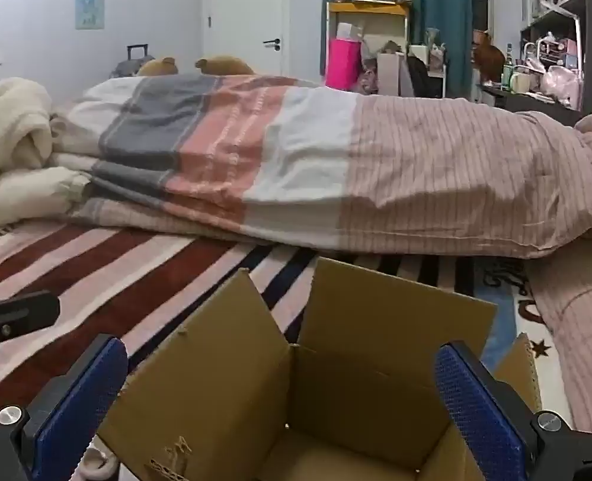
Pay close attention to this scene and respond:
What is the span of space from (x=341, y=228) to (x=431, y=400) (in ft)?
1.173

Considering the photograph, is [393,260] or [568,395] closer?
[568,395]

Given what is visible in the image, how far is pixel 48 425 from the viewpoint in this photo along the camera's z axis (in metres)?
0.059

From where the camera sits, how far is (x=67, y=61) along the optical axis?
194.0cm

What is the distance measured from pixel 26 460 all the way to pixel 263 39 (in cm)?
345.8

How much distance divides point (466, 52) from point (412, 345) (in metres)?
2.811

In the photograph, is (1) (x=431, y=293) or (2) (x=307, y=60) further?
(2) (x=307, y=60)

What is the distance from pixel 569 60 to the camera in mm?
1328

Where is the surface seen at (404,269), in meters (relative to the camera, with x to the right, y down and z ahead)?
(0.177, 0.048, 0.579)

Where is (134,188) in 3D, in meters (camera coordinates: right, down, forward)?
(-0.310, -0.101, 0.649)

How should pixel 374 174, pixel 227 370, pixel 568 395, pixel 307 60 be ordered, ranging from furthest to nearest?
pixel 307 60
pixel 374 174
pixel 568 395
pixel 227 370

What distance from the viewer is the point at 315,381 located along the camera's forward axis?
0.875 ft

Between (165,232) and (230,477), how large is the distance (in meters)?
0.515

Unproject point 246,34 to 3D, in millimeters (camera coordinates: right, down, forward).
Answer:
(-442, -1908, 2984)

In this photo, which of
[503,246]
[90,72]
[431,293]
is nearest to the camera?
[431,293]

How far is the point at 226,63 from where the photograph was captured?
0.792 metres

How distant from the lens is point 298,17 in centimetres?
273.5

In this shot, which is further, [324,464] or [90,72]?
[90,72]

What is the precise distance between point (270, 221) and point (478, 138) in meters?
0.367

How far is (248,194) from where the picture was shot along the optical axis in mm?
598

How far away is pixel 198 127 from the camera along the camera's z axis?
680 mm

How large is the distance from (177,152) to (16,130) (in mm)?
398

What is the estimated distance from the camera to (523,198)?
457mm
